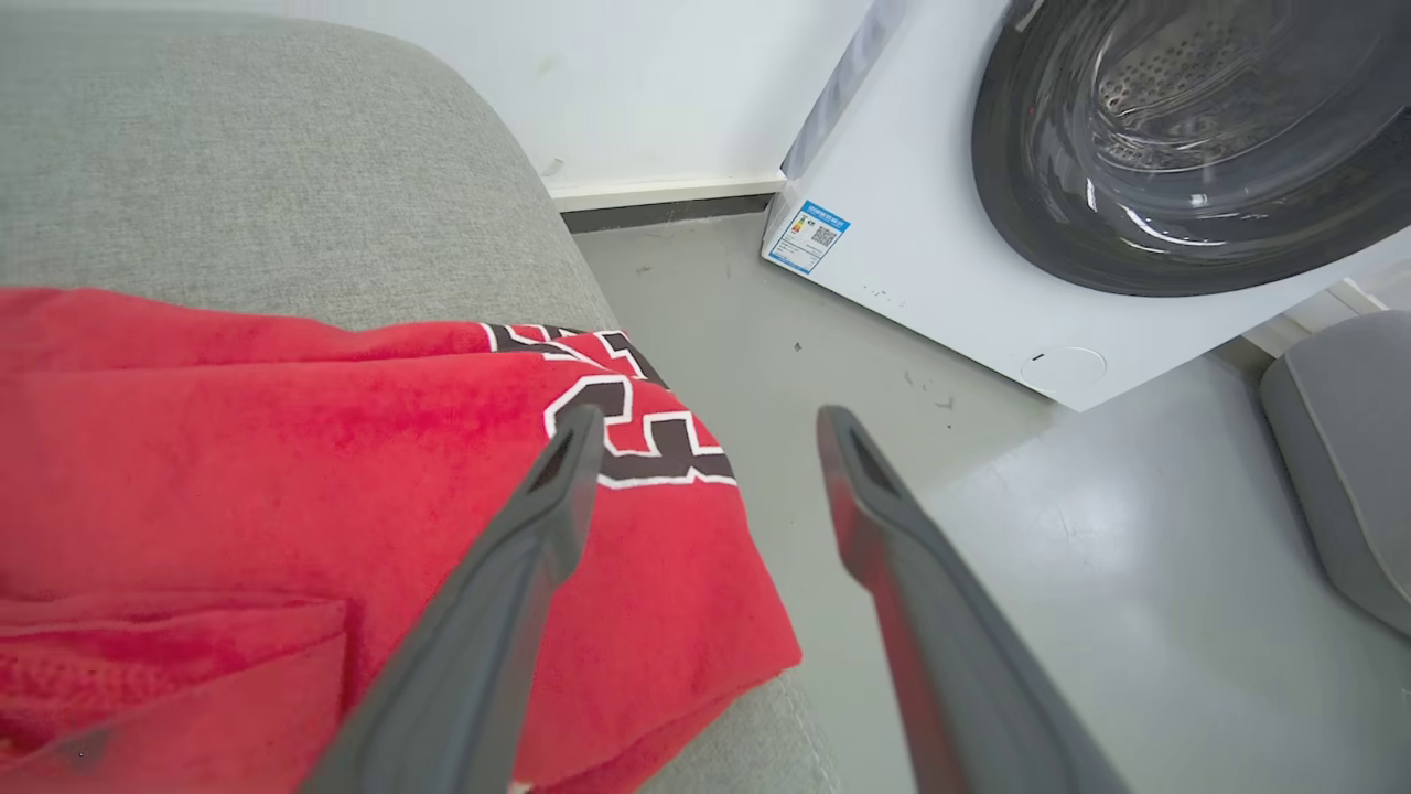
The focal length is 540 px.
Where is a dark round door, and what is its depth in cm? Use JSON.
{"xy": [1191, 132], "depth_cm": 53.4}
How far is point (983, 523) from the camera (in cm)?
75.5
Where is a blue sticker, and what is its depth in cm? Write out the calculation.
Pixel: (808, 236)
Opposite edges: (784, 267), (828, 212)
Size in pixels = √((828 − 784)² + (267 − 212)²) = 70 px
Physical size ≈ 9.6 cm
Depth = focal length × physical size ÷ size in pixels = 540 × 9.6 ÷ 70 = 74.1 cm
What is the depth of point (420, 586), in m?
0.124
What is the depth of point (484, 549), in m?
0.073
